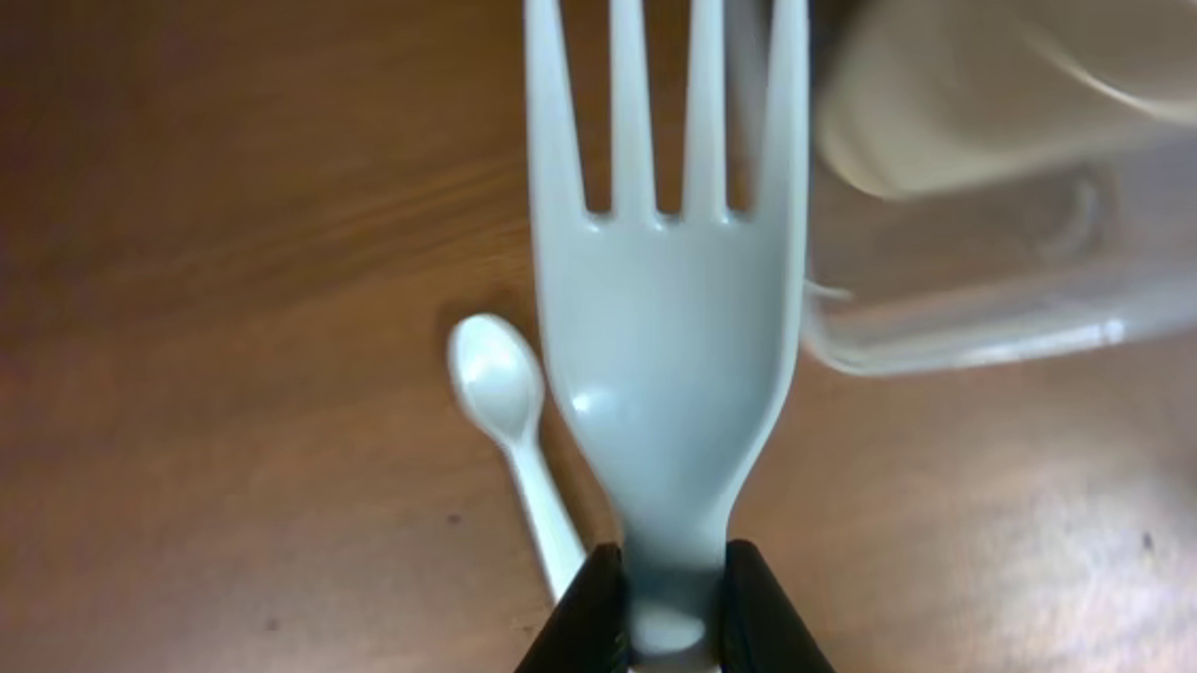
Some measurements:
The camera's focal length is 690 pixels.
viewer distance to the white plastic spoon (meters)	0.293
